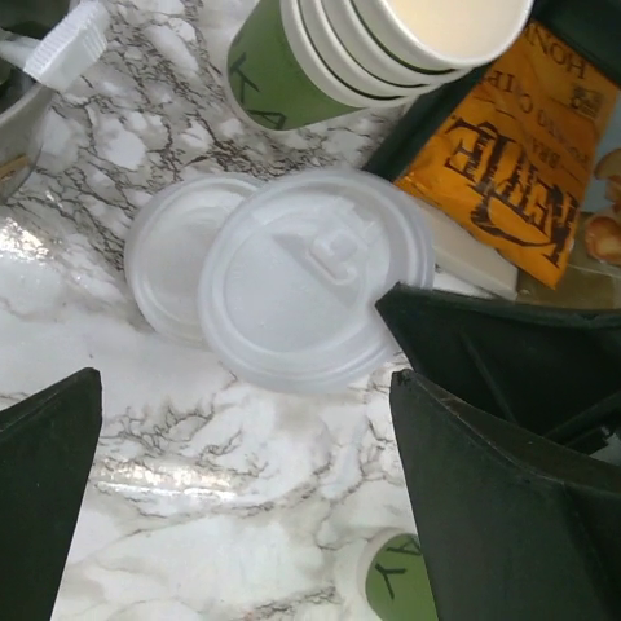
How far forward must the end effector still travel before its fingertips draw level with the white lid at (299, 265)? approximately 6.0 centimetres
The paper cup at (435, 38), left of the hand or right of it? right
For this frame, decide whether the end effector is aligned with the white lid at (299, 265) to within 5 centimetres. yes
Going 20 centimetres along the direction the fingers point: short of the paper cup at (435, 38) still? no
